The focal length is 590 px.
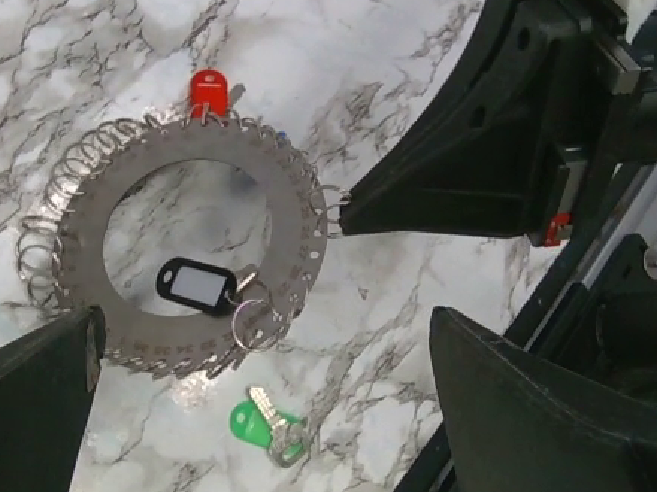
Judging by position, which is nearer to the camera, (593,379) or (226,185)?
(226,185)

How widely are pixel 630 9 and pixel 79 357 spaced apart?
0.642ft

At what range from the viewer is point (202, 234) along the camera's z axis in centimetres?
33.9

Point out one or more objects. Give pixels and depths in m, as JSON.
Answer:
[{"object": "white label", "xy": [193, 281], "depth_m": 0.265}]

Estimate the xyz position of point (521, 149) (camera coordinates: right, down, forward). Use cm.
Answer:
(7.6, -3.8, 23.7)

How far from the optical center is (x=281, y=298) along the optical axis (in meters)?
0.26

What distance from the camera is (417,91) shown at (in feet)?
1.46

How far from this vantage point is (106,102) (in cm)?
31.9

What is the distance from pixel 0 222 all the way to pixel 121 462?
0.454 ft

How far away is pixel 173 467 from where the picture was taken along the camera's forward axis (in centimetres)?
31.1

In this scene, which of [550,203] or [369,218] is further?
[369,218]

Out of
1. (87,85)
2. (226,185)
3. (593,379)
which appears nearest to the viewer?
(87,85)

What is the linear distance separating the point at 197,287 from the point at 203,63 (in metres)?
0.16

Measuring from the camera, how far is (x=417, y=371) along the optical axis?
0.41 metres

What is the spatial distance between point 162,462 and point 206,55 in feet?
0.79

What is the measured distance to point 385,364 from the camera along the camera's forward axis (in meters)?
0.40

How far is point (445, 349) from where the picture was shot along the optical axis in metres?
0.14

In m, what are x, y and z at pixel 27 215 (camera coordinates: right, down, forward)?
(-0.154, -0.016, 0.289)
